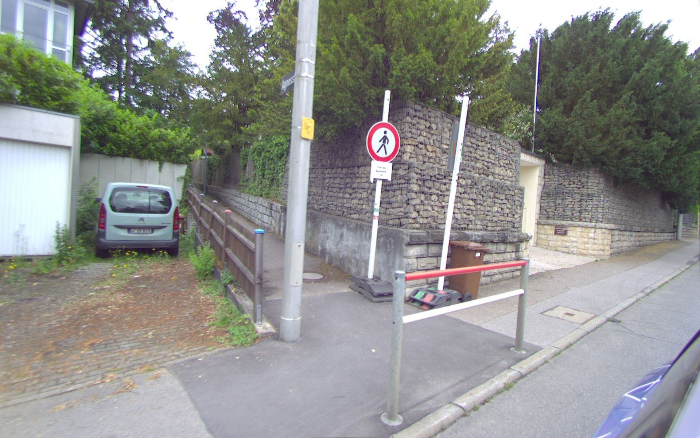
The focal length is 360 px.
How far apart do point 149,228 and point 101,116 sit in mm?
6710

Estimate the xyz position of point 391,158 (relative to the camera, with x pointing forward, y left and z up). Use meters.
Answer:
(5.50, -0.70, 0.82)

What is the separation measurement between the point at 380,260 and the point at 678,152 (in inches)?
565

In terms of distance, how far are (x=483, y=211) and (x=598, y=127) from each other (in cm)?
815

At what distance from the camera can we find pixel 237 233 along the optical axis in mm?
5171

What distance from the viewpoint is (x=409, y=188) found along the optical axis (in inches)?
223

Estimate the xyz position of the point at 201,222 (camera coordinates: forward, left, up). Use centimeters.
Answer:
(1174, 468, -23)

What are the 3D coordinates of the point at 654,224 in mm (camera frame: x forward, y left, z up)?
(17768, -15200, -442)

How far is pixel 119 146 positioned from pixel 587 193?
16719 mm

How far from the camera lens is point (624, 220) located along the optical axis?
14.1 meters

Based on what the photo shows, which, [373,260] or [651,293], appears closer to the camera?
[373,260]

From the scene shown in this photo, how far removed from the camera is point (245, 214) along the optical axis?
13983mm

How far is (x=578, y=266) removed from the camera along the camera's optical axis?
9.71 m

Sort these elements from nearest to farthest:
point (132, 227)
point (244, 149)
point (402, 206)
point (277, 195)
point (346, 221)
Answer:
point (402, 206)
point (346, 221)
point (132, 227)
point (277, 195)
point (244, 149)

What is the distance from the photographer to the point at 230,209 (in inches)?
231

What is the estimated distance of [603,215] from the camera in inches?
497

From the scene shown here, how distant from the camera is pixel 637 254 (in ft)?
43.8

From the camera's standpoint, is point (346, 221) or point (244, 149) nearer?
point (346, 221)

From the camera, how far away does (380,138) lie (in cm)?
538

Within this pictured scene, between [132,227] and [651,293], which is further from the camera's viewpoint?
[132,227]

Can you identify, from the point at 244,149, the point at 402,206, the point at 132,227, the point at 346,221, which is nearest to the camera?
the point at 402,206

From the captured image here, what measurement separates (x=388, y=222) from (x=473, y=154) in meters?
2.42

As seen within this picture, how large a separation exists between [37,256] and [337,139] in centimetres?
660
